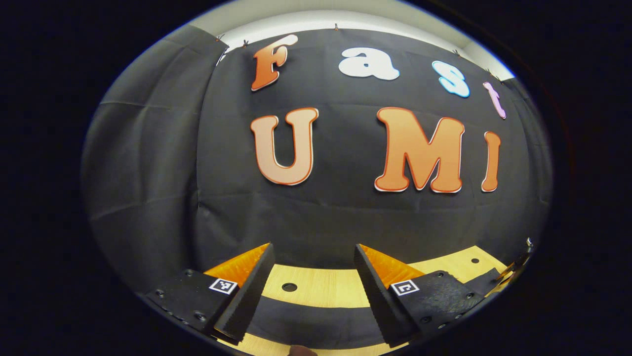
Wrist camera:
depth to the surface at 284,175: 0.501 m
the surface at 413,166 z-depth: 0.444 m
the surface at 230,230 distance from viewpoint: 0.549 m
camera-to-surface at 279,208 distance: 0.534 m
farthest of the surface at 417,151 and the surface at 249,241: The surface at 249,241
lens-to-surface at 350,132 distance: 0.423 m
